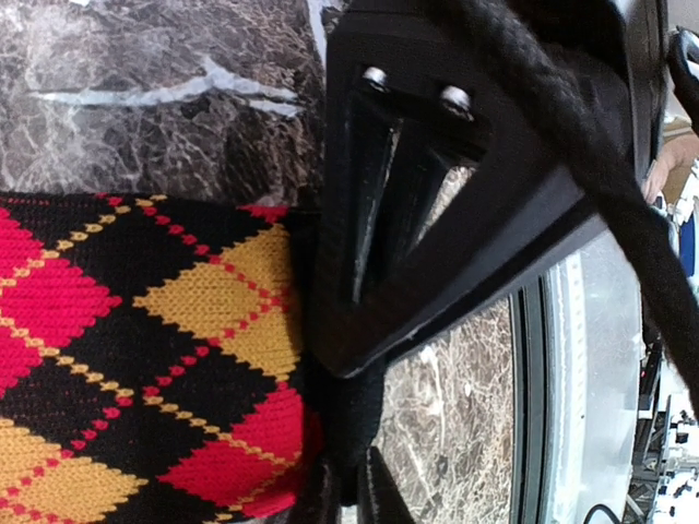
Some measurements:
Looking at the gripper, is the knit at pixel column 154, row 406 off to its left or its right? Confirmed: left.
